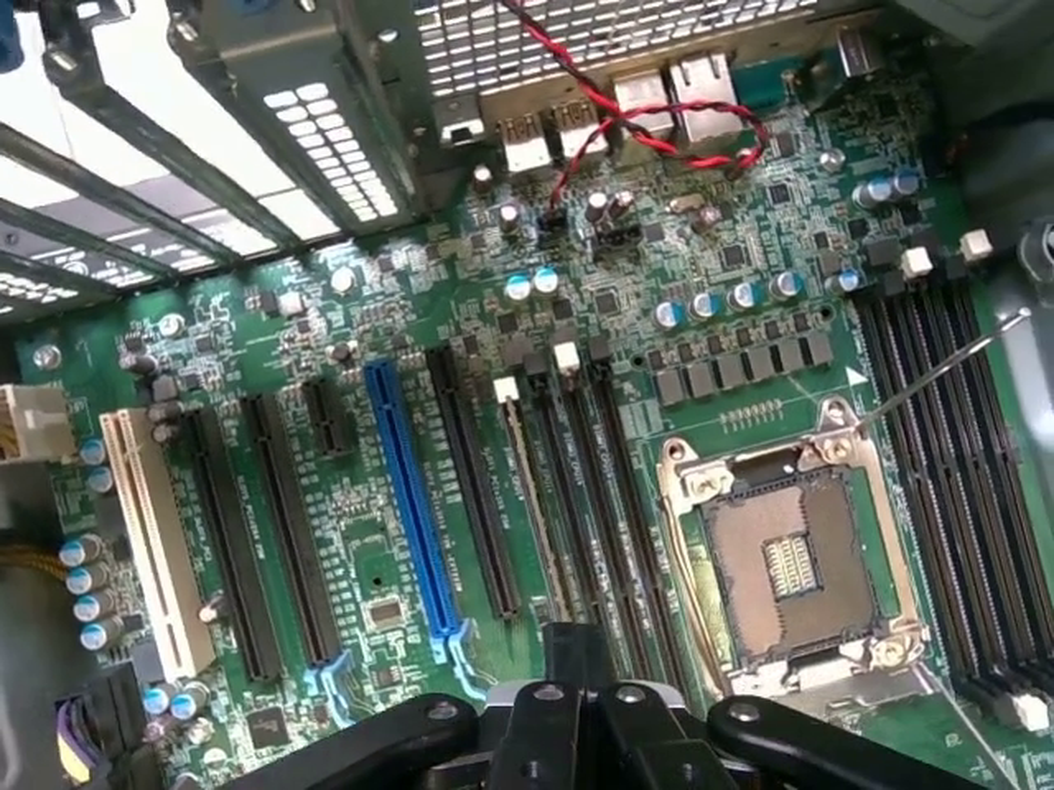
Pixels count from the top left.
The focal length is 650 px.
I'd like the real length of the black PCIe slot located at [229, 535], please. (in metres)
0.089

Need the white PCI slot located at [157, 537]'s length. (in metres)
0.086

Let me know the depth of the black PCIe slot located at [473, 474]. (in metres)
0.206

